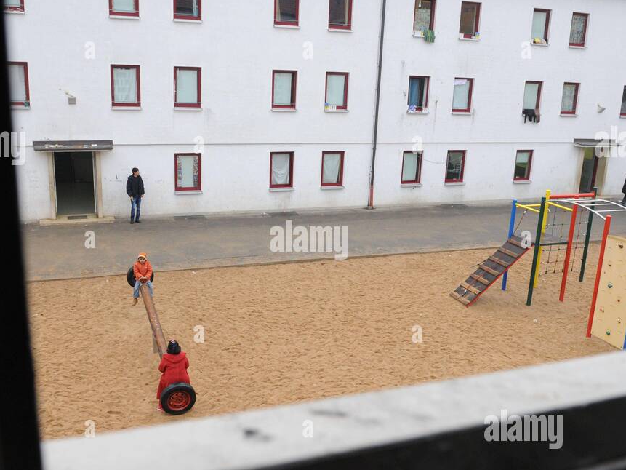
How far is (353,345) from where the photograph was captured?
1099 cm

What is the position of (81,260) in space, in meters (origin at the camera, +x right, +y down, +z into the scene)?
(-5.10, 0.57, 15.08)

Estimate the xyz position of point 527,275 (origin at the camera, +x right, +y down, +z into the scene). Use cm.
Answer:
(490, 93, 1564)

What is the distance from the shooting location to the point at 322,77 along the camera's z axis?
19.8m

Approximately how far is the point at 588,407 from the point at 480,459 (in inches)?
15.9

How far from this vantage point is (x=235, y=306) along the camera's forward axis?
41.4 ft

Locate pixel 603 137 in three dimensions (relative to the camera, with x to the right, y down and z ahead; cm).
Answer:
(1022, -342, 2435)

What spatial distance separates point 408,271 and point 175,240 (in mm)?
5928

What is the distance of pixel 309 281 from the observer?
1445 centimetres

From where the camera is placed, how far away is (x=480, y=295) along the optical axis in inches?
535

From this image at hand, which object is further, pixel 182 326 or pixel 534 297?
pixel 534 297

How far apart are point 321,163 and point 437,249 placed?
5.07m

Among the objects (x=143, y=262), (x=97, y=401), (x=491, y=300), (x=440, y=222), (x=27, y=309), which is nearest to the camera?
(x=27, y=309)

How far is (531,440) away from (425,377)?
8.24 metres

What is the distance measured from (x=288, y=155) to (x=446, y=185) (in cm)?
573

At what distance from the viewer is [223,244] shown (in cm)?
1689

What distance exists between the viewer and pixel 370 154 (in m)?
21.1

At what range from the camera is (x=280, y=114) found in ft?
64.5

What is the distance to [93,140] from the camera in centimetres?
1794

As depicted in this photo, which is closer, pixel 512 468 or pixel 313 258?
pixel 512 468

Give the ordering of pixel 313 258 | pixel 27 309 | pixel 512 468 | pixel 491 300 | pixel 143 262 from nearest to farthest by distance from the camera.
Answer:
1. pixel 27 309
2. pixel 512 468
3. pixel 143 262
4. pixel 491 300
5. pixel 313 258

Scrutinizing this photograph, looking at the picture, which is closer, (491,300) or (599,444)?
(599,444)

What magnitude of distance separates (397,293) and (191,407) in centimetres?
632
